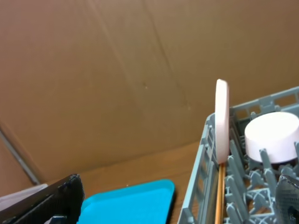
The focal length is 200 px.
Depth aside, aligning with the chopstick @ (220, 193) needs a move of seven centimetres right and twenty-one centimetres down.
Projected onto the approach axis, the distance from the fingertips to the chopstick @ (220, 193) comes to nineteen centimetres.
